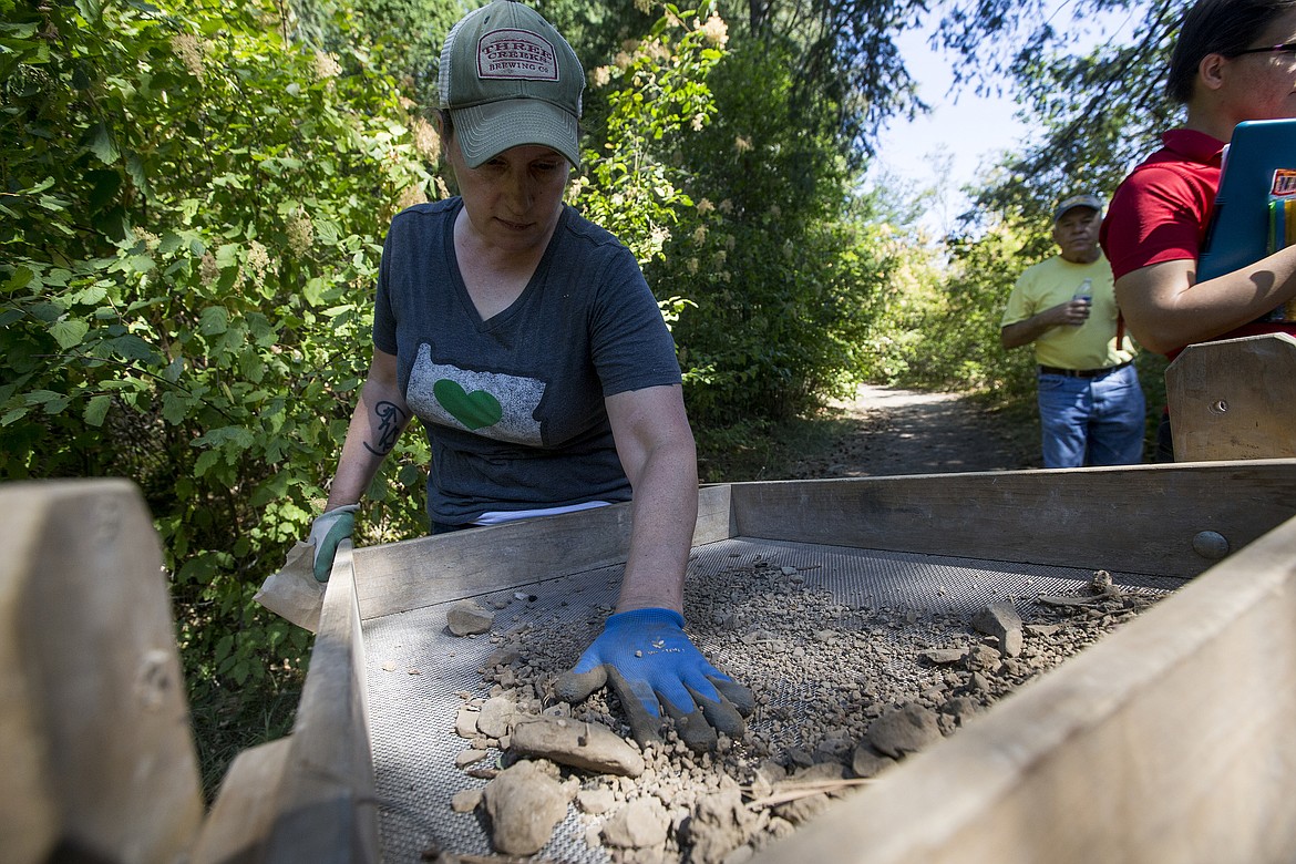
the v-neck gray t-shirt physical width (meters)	0.45
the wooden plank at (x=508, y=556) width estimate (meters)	0.10
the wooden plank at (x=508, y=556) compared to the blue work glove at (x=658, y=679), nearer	blue work glove
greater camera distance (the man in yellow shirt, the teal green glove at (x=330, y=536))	man in yellow shirt
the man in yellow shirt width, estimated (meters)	0.42
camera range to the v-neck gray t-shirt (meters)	1.47
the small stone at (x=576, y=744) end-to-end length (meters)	0.14
